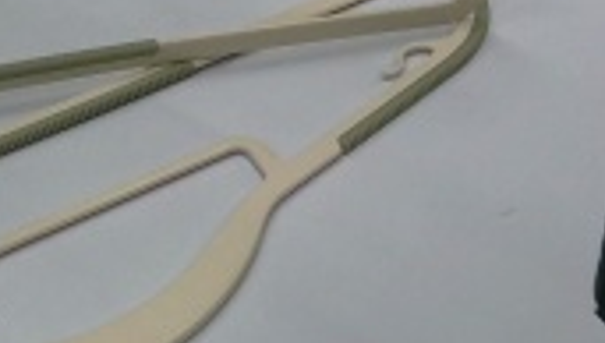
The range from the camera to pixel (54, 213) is 0.261 metres.
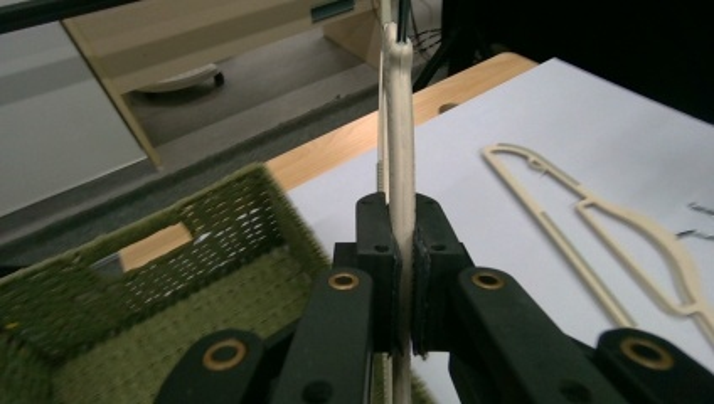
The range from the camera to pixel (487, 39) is 1.444 metres.
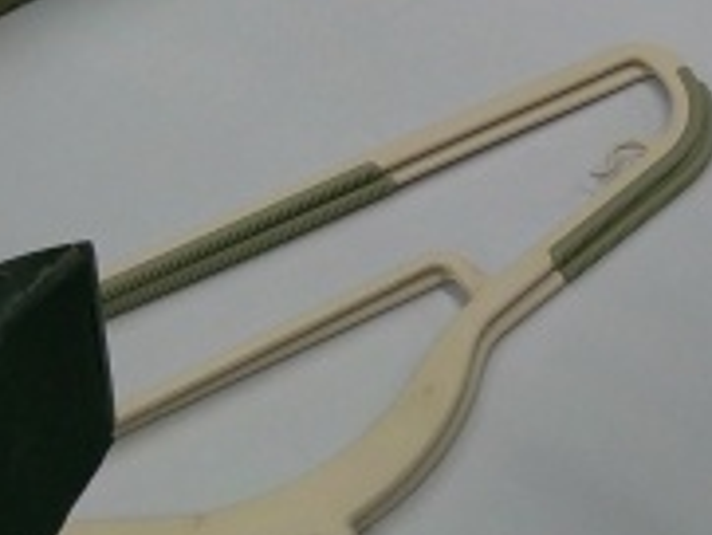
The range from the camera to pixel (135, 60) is 0.406 metres.
